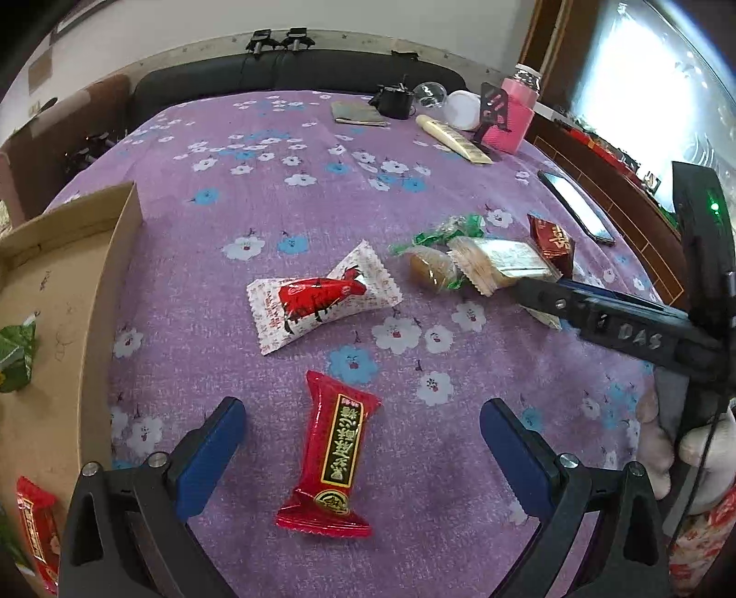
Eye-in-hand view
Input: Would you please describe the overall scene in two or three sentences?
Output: A table covered with a purple floral cloth holds several small wrapped snacks, with part of an open box at the left. A gripper's two jaws extend into the foreground, and another black device is held by a gloved hand at the right. A pink bottle, a phone and other assorted objects rest towards the far side of the table.
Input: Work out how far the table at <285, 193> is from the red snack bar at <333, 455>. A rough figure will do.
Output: ~197 millimeters
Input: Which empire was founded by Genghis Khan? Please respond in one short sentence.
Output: Genghis Khan founded the Mongol Empire.
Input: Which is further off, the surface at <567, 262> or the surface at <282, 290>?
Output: the surface at <567, 262>
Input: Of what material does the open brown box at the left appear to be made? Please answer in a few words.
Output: Brown cardboard
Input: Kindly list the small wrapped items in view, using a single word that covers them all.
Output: Snacks
